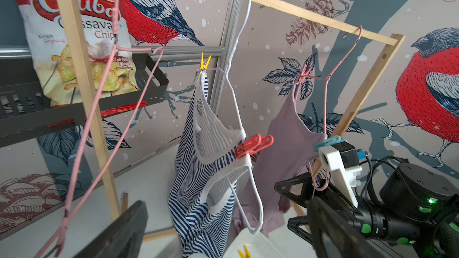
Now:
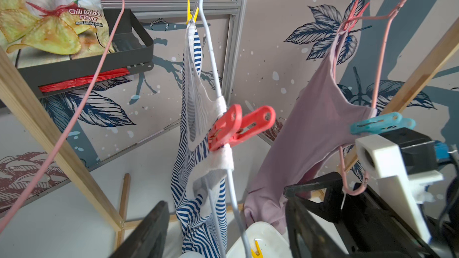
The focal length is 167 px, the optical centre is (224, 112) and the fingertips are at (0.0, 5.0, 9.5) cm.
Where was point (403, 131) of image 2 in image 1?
[341, 143]
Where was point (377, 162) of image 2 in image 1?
[329, 160]
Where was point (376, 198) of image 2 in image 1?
[333, 187]
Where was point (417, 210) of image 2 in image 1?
[351, 190]
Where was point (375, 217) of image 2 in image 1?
[331, 197]
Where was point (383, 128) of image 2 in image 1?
[331, 144]
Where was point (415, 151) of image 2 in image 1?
[347, 154]
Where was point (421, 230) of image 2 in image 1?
[353, 201]
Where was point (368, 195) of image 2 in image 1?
[328, 186]
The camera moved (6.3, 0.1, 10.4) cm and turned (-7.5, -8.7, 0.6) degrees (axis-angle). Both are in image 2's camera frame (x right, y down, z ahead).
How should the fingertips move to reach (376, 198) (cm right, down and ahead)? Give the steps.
Same point in image 1: (333, 187)
Lens distortion: small
With the camera's turn undone = (333, 187) rotated by (7.5, 8.7, -0.6) degrees = (367, 168)
Parallax in y = 168 - 198 = -30 px
Pixels from centre = 168 - 112 = 56 px
Depth = (focal length * move down - pixels from centre * move ahead) / parallax = (167 * 0.1 - 56 * 10.4) / (-30) = (16.7 - 582.4) / (-30) = -565.7 / (-30) = 18.9 cm
Right of the camera: about 17.4 cm
Down from the camera: about 9.1 cm
From the fingertips = (right, down, depth) - fingertips = (17.4, 9.1, 18.9) - (0.0, 5.0, 9.5) = (17.4, 4.1, 9.4) cm
If I closed now, would that point be between the fingertips? no
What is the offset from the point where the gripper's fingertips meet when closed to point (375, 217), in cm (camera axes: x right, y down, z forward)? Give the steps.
Same point in image 1: (331, 197)
Lens distortion: small
With the camera's turn undone = (331, 197) rotated by (7.5, 8.7, -0.6) degrees = (364, 178)
Parallax in y = 178 - 217 = -39 px
Pixels from centre = 178 - 112 = 66 px
Depth = (focal length * move down - pixels from centre * move ahead) / parallax = (167 * 0.1 - 66 * 10.4) / (-39) = (16.7 - 686.4) / (-39) = -669.7 / (-39) = 17.2 cm
Right of the camera: about 15.6 cm
Down from the camera: about 10.2 cm
From the fingertips = (right, down, depth) - fingertips = (15.6, 10.2, 17.2) - (0.0, 5.0, 9.5) = (15.6, 5.2, 7.7) cm
If I closed now, would that point be between the fingertips? no
